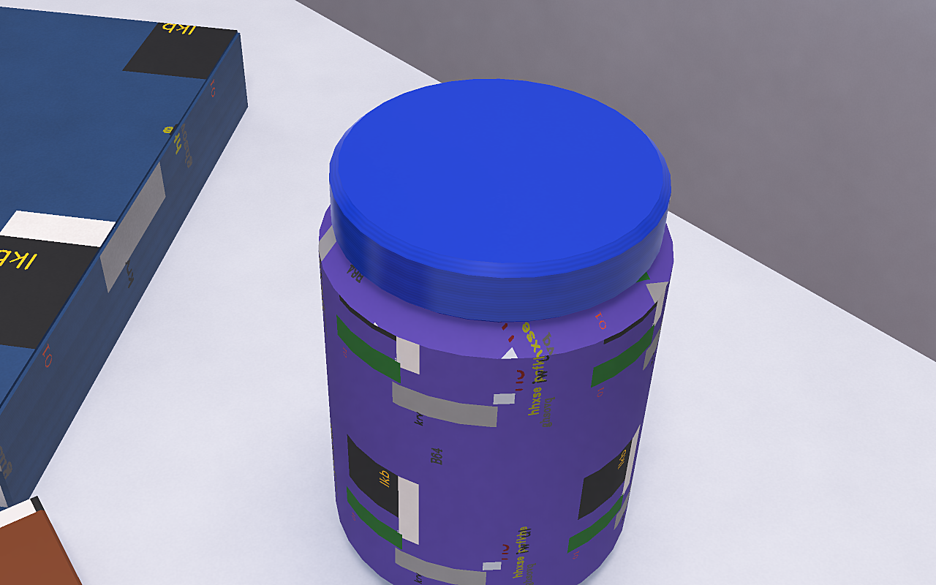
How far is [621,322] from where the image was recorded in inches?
9.16

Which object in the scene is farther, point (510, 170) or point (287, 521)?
point (287, 521)

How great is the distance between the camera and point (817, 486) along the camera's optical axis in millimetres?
322

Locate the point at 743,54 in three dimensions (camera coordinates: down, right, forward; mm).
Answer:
(-119, 138, 576)

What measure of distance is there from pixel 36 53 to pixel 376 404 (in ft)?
0.827

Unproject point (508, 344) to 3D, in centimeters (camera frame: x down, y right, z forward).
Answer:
(1.0, 0.8, 22.5)

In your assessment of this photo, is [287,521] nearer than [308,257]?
Yes

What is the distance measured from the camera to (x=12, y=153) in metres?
0.374

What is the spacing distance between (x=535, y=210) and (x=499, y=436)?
0.158 ft

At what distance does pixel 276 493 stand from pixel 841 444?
16.2cm

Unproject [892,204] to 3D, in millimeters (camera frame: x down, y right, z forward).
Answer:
(-42, 204, 551)

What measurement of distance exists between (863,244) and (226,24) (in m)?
0.326

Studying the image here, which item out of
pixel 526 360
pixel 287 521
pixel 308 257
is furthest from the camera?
pixel 308 257

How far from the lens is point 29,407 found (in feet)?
0.996

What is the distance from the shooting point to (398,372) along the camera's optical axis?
235 millimetres

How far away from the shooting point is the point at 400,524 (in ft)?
0.878

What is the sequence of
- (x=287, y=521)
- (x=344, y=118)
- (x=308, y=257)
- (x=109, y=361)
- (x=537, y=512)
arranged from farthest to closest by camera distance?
(x=344, y=118)
(x=308, y=257)
(x=109, y=361)
(x=287, y=521)
(x=537, y=512)

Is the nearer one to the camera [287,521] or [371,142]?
[371,142]

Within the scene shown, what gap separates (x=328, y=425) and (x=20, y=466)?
0.084 metres

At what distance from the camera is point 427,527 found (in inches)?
10.37

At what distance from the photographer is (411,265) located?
0.220 meters

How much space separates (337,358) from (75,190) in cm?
14.9

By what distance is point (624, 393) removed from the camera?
24.8 centimetres
